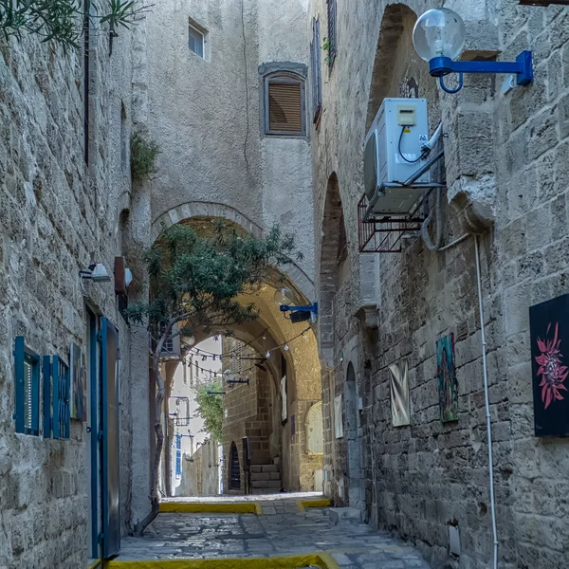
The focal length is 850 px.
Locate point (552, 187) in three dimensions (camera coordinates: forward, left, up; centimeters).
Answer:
(441, -138, 50)

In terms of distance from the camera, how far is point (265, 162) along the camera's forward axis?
14281 millimetres

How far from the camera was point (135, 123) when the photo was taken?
1266cm

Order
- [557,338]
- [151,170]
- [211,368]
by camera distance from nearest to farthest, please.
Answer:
1. [557,338]
2. [151,170]
3. [211,368]

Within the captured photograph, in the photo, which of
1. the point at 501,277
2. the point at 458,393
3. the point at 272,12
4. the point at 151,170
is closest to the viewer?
the point at 501,277

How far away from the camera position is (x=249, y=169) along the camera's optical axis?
14.2 metres

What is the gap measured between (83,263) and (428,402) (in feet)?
9.70

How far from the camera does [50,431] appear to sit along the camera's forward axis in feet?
15.6

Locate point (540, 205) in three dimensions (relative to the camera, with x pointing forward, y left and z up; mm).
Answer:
(4547, -1360, 421)

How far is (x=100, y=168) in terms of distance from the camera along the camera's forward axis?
7.71 meters

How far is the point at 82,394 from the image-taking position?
20.4ft

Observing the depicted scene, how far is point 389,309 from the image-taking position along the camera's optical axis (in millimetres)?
8547

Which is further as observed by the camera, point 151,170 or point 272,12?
point 272,12

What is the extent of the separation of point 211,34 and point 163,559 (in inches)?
390

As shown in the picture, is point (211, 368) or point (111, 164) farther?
point (211, 368)

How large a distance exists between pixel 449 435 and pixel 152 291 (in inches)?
256

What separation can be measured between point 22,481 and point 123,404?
565 centimetres

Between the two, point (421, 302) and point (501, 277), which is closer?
point (501, 277)

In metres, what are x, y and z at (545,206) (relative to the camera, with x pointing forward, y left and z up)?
(4.48, -1.37, 0.41)

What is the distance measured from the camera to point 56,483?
496 centimetres

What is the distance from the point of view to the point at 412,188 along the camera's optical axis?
6195mm

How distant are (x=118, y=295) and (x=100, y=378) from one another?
221 centimetres

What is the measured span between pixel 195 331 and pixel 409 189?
13730mm
